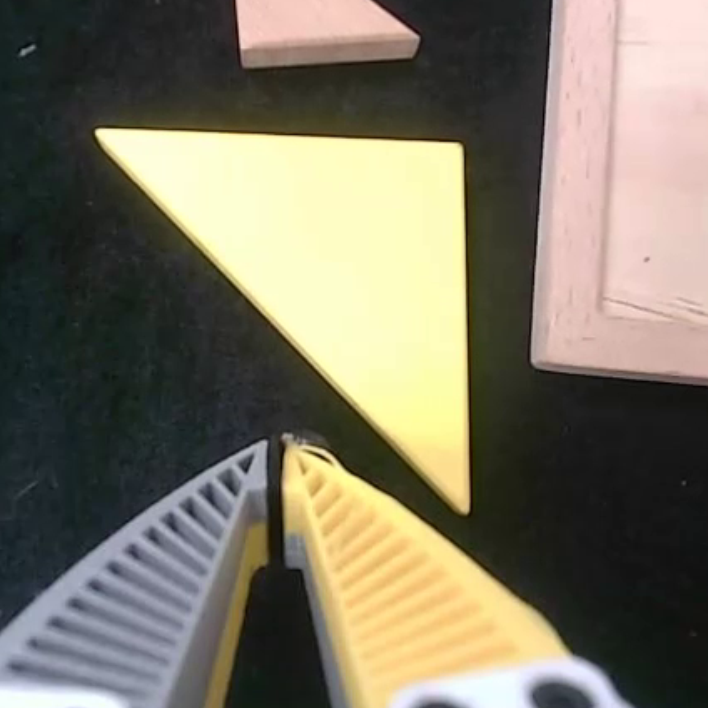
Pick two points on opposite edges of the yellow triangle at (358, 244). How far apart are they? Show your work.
Real span: about 4.9 cm
Edge pixels: (275, 326), (461, 146)
Span in the image = sqrt((461 - 275)^2 + (326 - 146)^2) = 259 px
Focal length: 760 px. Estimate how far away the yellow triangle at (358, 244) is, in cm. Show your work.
Depth = focal length * real span / span in the image = 760 * 4.9 / 259 = 14.4 cm
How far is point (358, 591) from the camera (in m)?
0.09
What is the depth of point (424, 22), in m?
0.15
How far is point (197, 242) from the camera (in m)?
0.14
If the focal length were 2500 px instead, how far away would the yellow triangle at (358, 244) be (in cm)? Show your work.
Depth = focal length * real span / span in the image = 2500 * 4.9 / 259 = 47.3 cm
